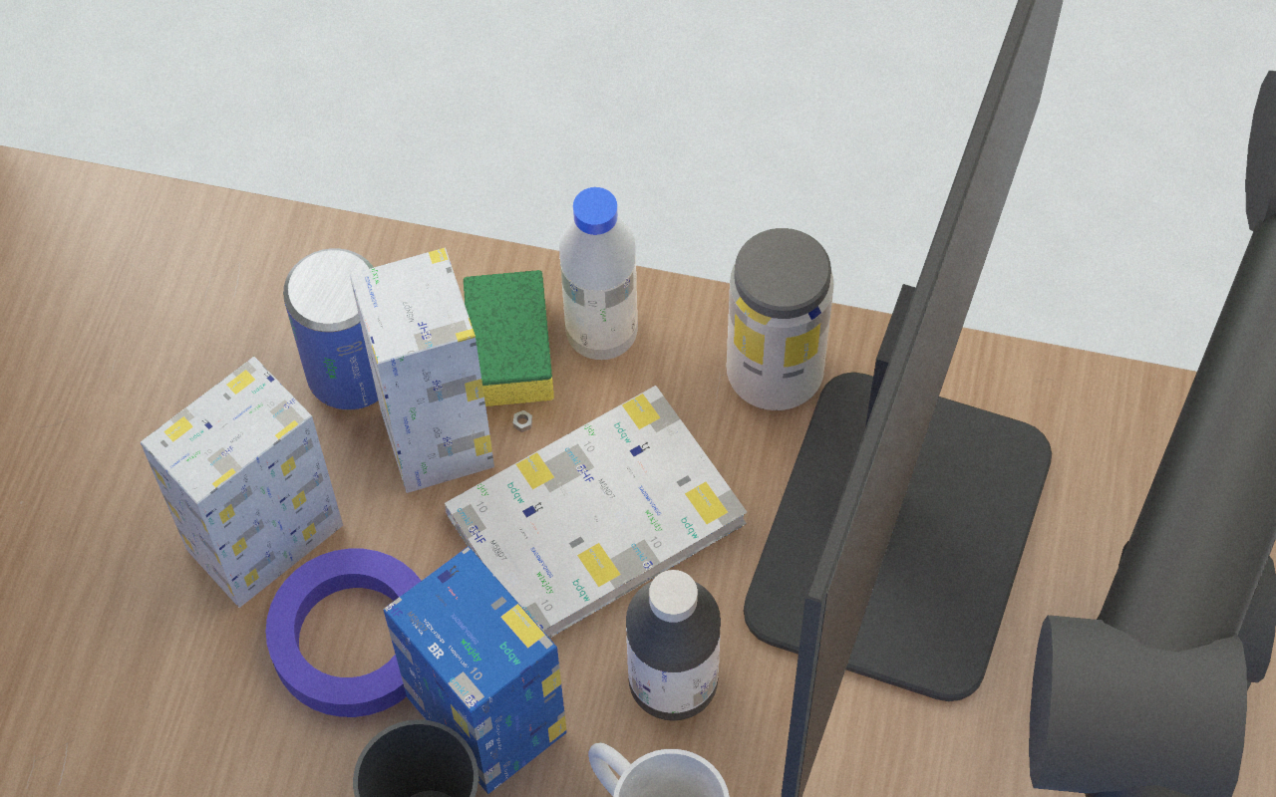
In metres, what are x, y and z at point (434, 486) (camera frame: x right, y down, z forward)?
(-0.144, 0.062, 1.685)

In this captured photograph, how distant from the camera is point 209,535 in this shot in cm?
153.7

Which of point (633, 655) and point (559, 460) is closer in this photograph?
point (633, 655)

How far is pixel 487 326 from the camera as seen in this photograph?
1.702 m

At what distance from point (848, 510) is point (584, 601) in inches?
20.47

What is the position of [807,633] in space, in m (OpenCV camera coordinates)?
(0.081, 0.112, 1.141)

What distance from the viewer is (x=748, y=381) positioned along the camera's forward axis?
1679mm

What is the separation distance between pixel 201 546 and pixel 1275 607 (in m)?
0.699

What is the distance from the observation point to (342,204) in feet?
8.773

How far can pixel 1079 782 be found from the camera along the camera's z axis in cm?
111.3

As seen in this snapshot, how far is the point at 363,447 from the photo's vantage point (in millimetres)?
1700

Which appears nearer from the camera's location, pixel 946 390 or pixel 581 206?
pixel 581 206

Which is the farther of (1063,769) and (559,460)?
(559,460)

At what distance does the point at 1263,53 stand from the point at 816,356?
4.285 feet

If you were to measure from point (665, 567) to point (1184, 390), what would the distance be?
15.72 inches

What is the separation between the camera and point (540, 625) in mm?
1613

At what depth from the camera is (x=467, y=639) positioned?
146.5 cm
